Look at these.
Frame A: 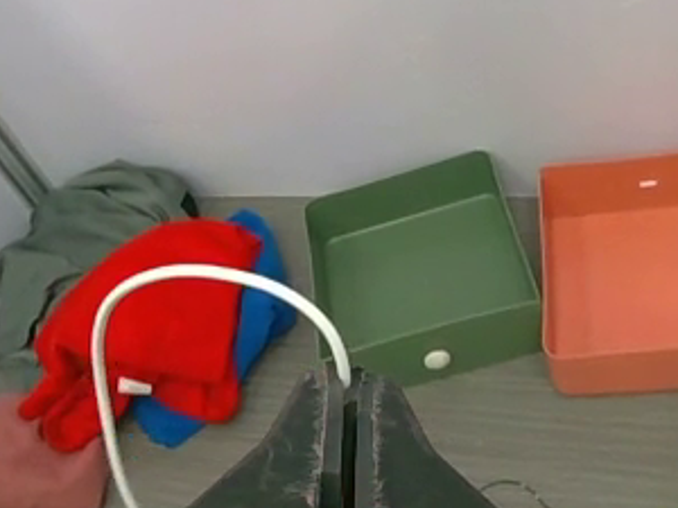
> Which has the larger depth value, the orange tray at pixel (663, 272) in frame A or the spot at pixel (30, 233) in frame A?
spot at pixel (30, 233) in frame A
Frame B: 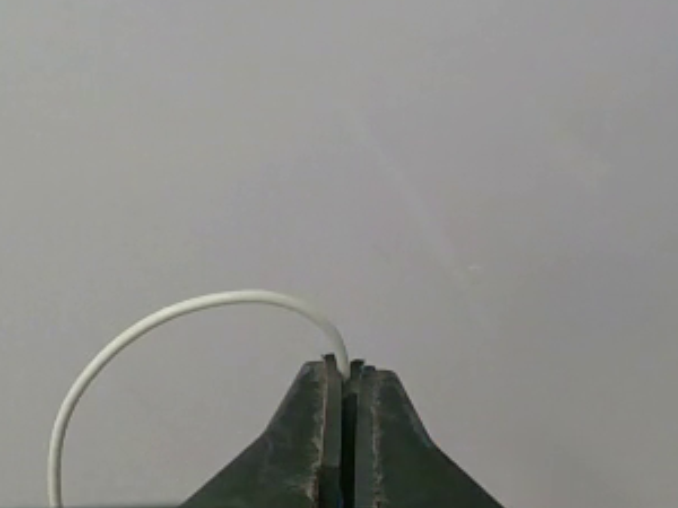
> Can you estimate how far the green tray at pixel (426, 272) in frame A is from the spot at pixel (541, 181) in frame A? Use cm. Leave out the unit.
13.2
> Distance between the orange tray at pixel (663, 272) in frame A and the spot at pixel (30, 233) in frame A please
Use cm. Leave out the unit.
65.1
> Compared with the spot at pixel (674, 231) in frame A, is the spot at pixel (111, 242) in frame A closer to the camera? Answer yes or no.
No.
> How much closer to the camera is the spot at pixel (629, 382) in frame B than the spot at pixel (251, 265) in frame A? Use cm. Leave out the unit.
52.5
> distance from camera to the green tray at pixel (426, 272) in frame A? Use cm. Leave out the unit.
81.4
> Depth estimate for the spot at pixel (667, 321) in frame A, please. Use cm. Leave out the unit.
70.7
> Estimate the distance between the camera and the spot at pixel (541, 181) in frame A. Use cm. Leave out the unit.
77.3
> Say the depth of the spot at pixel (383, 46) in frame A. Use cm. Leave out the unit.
75.2
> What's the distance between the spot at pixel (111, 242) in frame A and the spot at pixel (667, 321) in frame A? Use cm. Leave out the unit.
53.0
